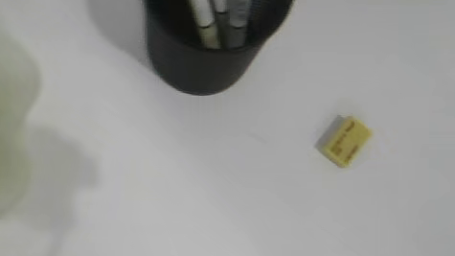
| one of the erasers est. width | 2.8 cm |
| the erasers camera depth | 33.9 cm |
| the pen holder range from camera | 30.5 cm |
